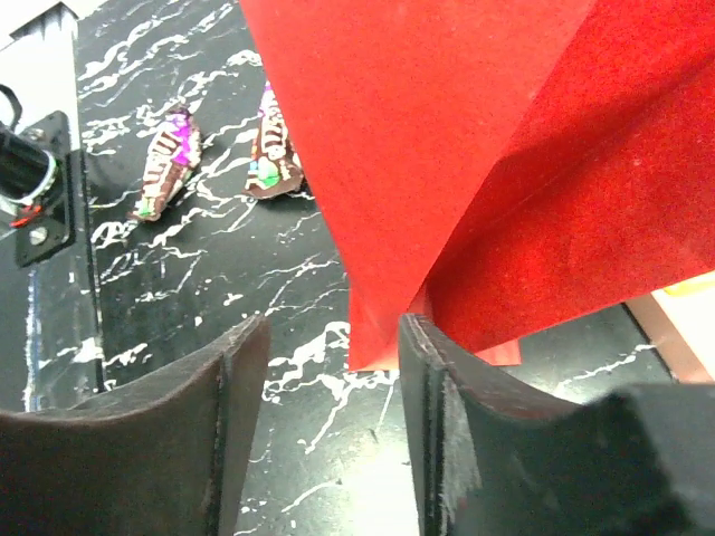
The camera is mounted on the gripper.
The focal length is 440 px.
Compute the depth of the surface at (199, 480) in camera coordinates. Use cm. 7.5cm
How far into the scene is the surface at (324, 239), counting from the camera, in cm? 34.6cm
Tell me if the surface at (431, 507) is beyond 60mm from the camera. Yes
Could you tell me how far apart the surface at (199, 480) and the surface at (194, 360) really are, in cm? 2.9cm
